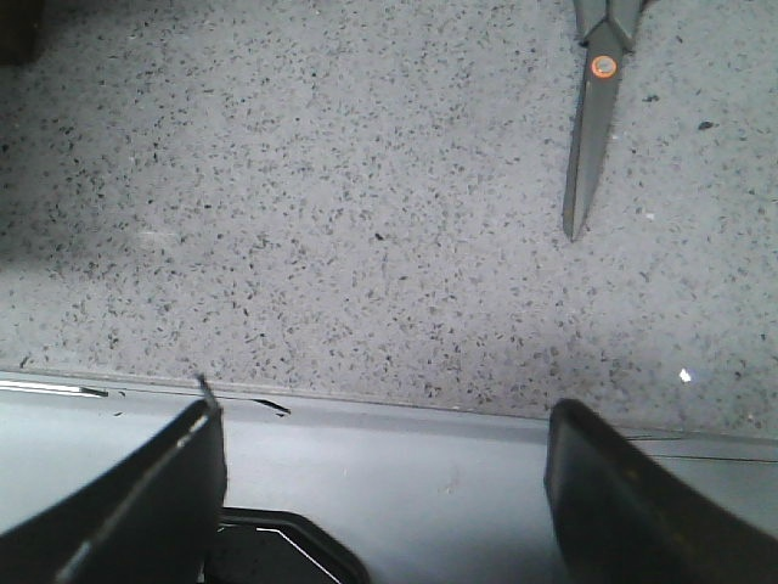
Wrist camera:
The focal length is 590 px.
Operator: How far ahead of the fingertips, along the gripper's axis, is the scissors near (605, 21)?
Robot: 19.8 centimeters
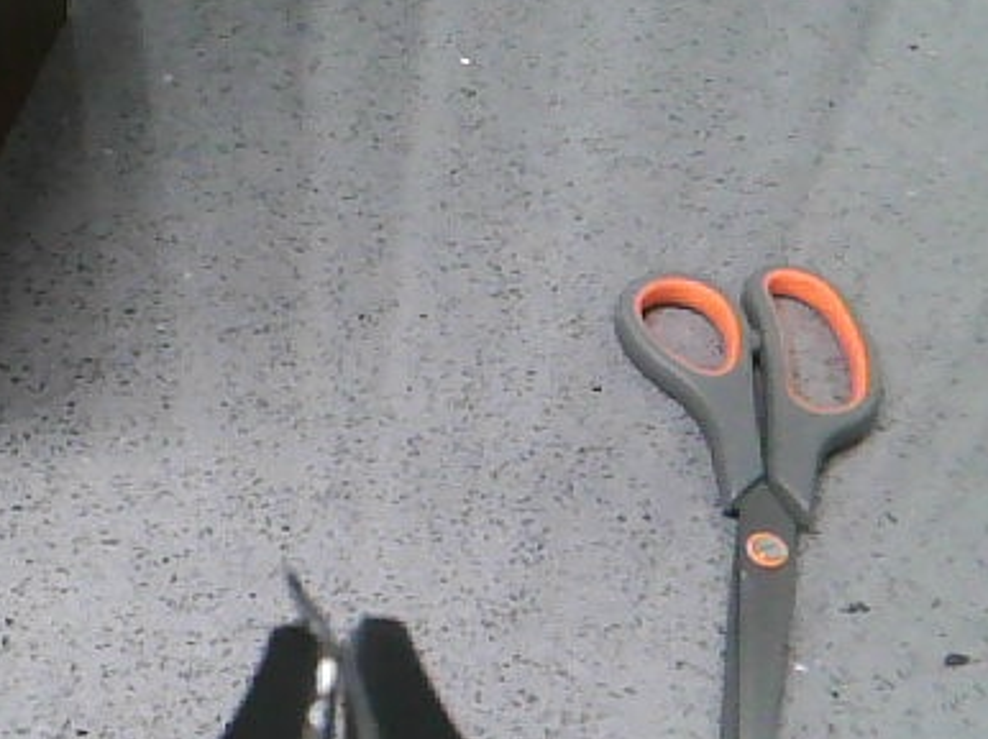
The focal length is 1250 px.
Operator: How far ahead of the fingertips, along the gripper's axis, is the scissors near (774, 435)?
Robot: 23.2 centimeters
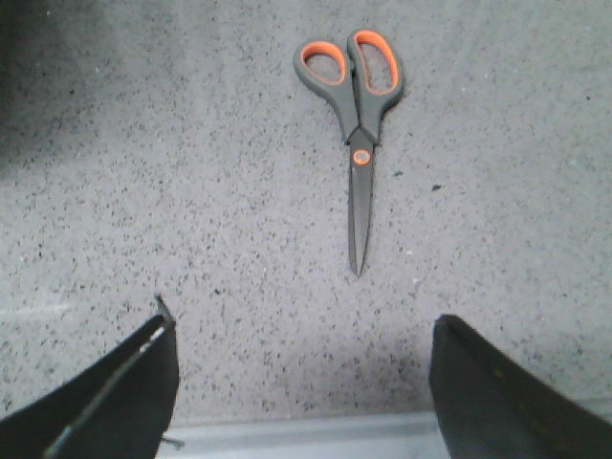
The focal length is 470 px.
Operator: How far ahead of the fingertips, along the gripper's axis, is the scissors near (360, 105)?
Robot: 23.4 centimeters
